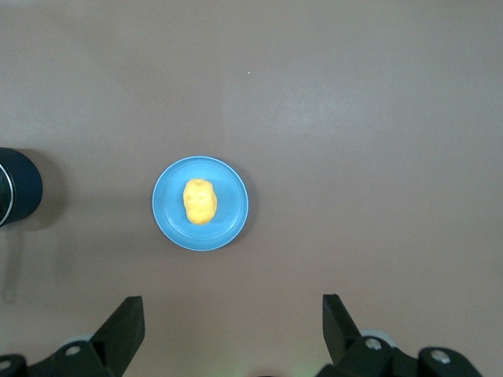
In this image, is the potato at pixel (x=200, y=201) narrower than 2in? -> No
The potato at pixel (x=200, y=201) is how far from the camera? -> Its depth is about 22.8in.
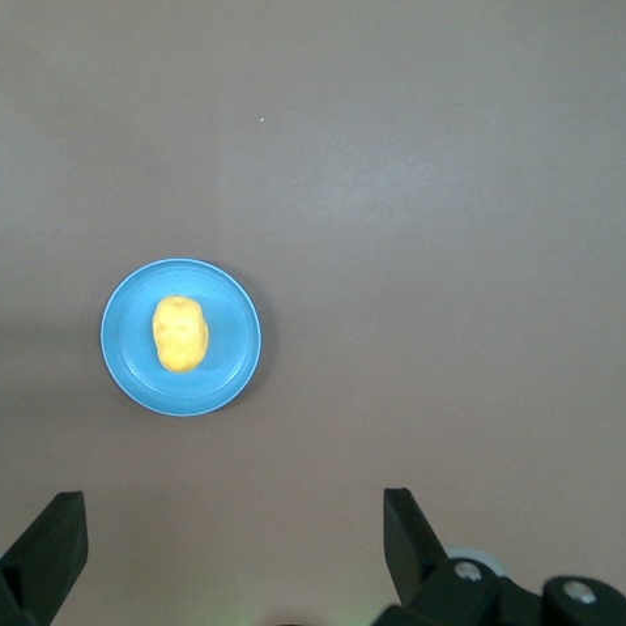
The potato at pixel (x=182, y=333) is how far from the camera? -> Its depth is about 22.8in.
